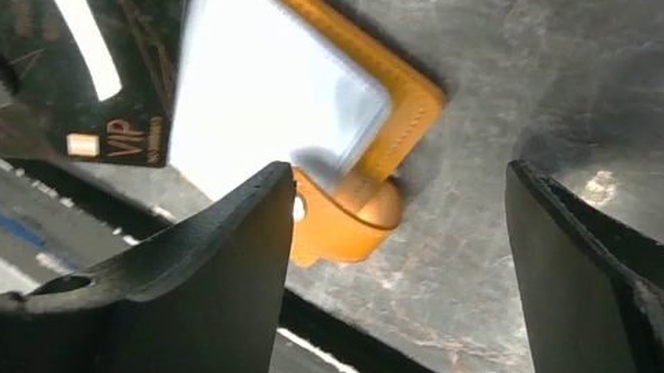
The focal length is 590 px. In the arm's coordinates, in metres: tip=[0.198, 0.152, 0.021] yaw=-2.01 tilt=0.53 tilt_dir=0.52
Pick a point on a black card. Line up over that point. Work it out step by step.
Black card: pixel (76, 67)
Where the gripper would land: (417, 152)
Error right in the picture ≈ -0.102 m
Error up in the picture ≈ 0.011 m
Picture right, in the arm's axes = (cos(yaw), sin(yaw)) = (cos(-2.01), sin(-2.01)) = (-0.425, -0.905)
Picture up, in the arm's axes = (-sin(yaw), cos(yaw)) = (0.905, -0.425)
Move = error right × picture right + error up × picture up = -0.102 × (-0.425, -0.905) + 0.011 × (0.905, -0.425) = (0.053, 0.088) m
New position = tip + move = (0.198, 0.152) + (0.053, 0.088) = (0.251, 0.240) m
Length of the move = √(0.053² + 0.088²) = 0.103 m
Lined up to begin with (within 0.02 m)? 0.103 ≥ 0.02, so no
